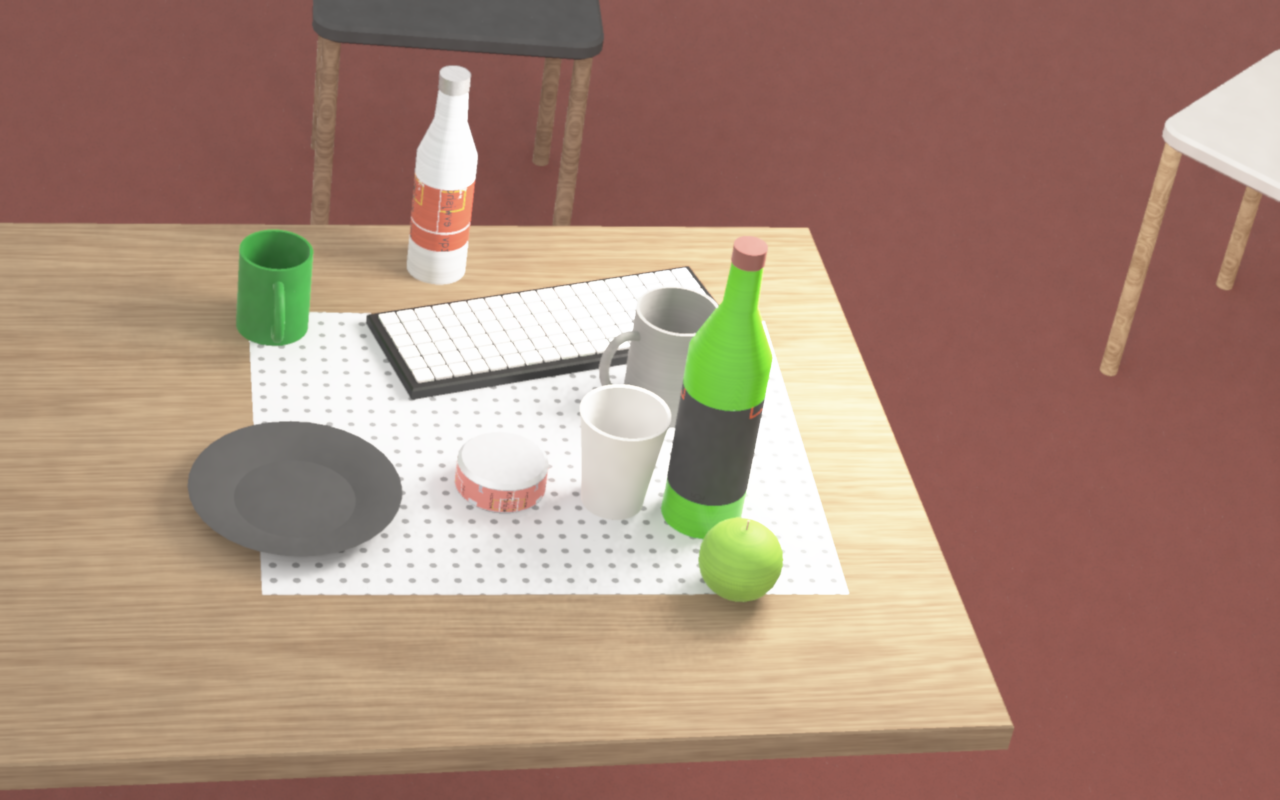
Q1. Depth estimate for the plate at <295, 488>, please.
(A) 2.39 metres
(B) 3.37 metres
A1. A

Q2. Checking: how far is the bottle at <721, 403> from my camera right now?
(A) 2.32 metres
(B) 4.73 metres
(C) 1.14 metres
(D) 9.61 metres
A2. A

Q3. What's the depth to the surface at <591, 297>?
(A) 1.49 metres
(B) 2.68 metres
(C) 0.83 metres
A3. B

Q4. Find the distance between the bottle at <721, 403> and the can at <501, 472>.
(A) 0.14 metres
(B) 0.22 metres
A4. B

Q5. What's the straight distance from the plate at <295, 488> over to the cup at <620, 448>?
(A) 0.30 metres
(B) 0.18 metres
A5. A

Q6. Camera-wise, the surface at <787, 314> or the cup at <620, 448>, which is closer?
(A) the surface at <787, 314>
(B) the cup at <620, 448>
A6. B

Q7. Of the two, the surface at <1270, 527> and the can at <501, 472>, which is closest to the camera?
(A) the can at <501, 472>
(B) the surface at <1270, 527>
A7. A

